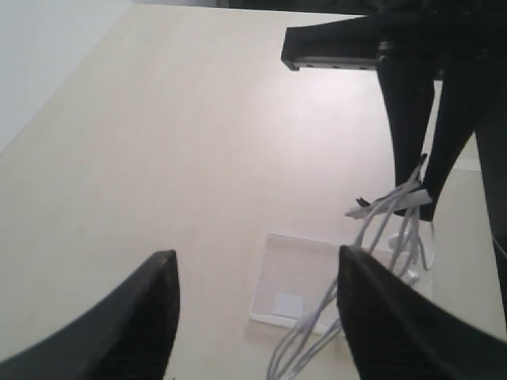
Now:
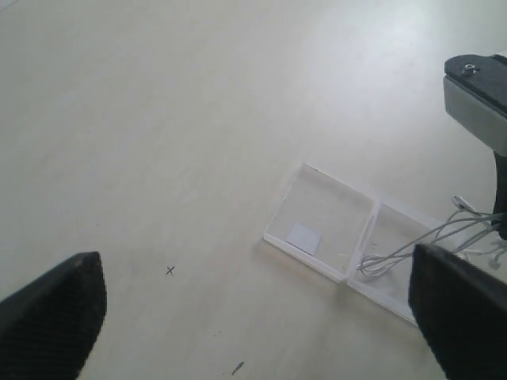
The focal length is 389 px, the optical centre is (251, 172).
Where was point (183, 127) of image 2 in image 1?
[151, 240]
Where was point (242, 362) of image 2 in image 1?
out of view
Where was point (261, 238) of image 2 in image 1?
[250, 319]
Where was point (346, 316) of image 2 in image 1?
[350, 368]
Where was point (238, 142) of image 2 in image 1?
[204, 235]
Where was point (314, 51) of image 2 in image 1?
[248, 131]
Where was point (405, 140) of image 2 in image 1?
[352, 181]
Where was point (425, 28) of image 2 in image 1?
[337, 79]
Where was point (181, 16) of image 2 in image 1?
[126, 141]
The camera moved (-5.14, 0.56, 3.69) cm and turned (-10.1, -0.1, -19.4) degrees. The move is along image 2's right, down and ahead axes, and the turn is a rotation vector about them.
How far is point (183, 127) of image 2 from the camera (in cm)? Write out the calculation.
Same point in image 1: (151, 240)
Lens distortion: small
With the camera's turn undone = (151, 240) rotated by (10.1, 0.1, 19.4) degrees = (147, 136)
Shift in x = 147 - 183 = -36 px
Pixels from centre = 147 - 251 = -104 px
Depth = (focal length · move right - pixels from centre · move ahead) / shift = (389 · (-5.14) - (-104) · 3.69) / (-36) = (-1999.46 - (-383.76)) / (-36) = -1615.7 / (-36) = 44.9 cm
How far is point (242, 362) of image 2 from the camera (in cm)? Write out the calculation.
Same point in image 1: out of view, so can't triangulate
Depth ≈ 34.4 cm
